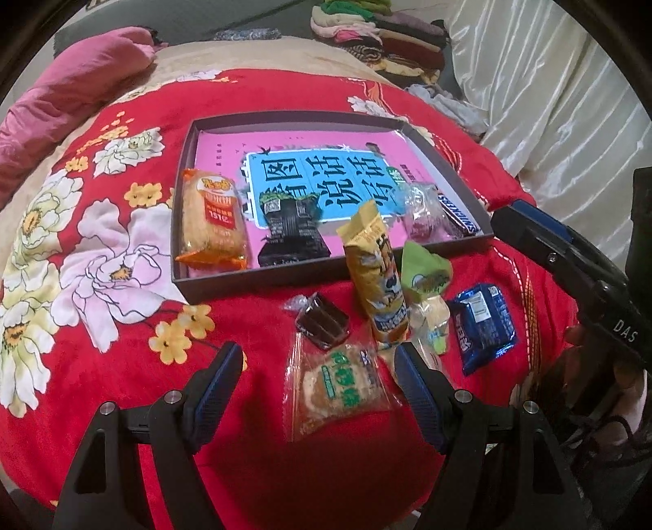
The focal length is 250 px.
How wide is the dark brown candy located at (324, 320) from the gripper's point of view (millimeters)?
Somewhere near 28 millimeters.
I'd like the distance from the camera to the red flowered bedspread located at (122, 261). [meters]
0.17 meters.
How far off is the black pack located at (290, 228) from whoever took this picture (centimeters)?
Approximately 17 centimeters.
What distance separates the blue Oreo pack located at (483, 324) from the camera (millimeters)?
Close to 176 millimeters.
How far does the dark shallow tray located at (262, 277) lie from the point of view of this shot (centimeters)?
15 centimeters or so.
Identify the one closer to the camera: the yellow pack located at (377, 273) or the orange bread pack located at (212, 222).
It looks like the yellow pack is nearer.
